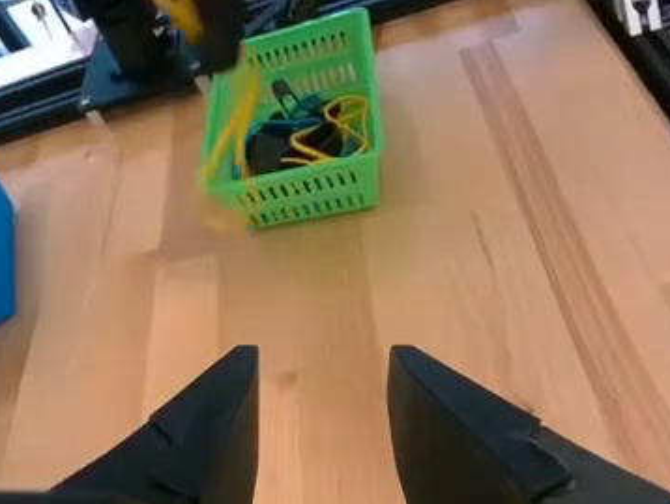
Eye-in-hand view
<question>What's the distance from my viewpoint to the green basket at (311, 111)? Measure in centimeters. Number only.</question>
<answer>42.8</answer>
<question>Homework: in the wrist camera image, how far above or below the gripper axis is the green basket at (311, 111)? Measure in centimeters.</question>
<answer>up by 1.3</answer>
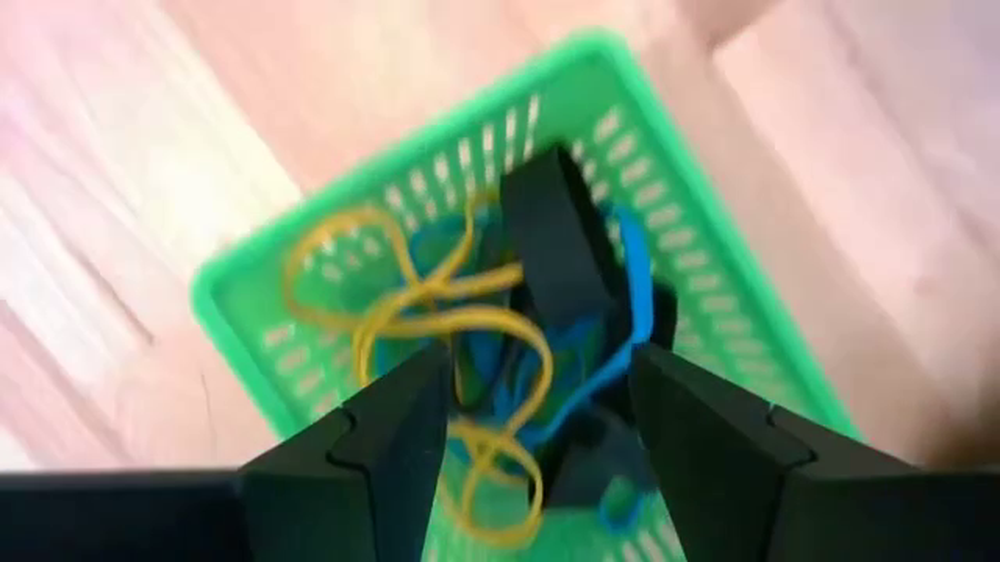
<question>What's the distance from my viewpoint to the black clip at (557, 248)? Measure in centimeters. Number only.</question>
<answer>13.1</answer>
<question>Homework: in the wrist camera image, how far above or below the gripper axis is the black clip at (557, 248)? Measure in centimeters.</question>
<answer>up by 1.7</answer>
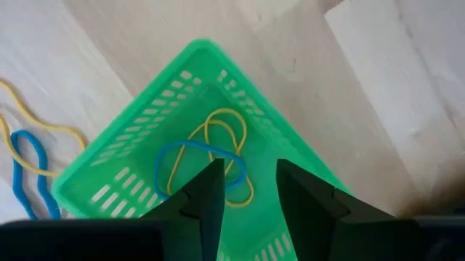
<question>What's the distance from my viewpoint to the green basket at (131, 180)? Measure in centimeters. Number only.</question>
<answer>15.9</answer>
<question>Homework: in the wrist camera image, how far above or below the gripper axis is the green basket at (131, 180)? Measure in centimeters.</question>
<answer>down by 3.3</answer>
